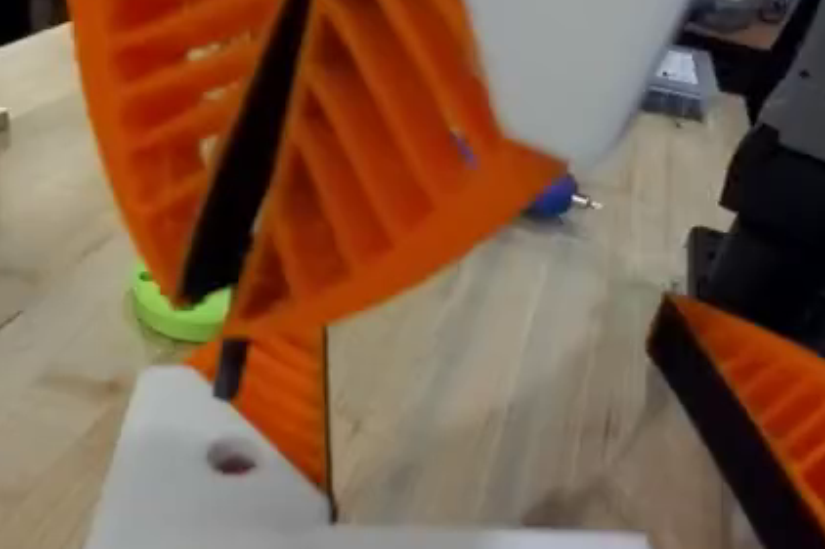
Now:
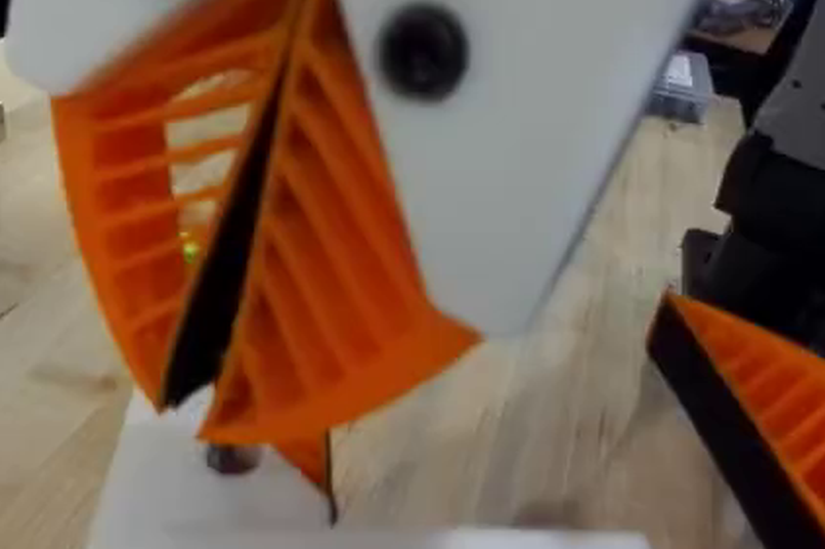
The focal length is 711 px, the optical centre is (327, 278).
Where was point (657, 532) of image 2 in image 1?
[661, 532]
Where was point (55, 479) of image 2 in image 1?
[62, 484]
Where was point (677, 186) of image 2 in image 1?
[681, 184]
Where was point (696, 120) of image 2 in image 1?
[700, 117]
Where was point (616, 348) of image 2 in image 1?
[621, 348]
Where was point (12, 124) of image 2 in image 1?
[17, 130]
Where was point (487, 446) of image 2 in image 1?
[492, 447]
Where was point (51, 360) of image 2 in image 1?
[57, 365]
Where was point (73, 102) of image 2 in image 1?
moved
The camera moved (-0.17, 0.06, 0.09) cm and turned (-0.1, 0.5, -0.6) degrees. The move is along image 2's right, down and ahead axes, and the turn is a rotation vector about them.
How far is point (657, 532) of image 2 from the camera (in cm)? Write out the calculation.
In image 1: (661, 532)
Lens distortion: small
With the camera's turn undone = (661, 532) rotated by (0.1, -0.5, 0.6) degrees = (651, 533)
Shift in x = 651 - 657 = -6 px, too small to triangulate
Estimated depth ≈ 34.0 cm
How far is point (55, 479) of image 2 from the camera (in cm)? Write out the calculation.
In image 1: (62, 484)
Lens distortion: small
With the camera's turn undone = (62, 484) rotated by (0.1, -0.5, 0.6) degrees = (53, 481)
Shift in x = 53 - 55 = -2 px, too small to triangulate
Estimated depth ≈ 32.5 cm
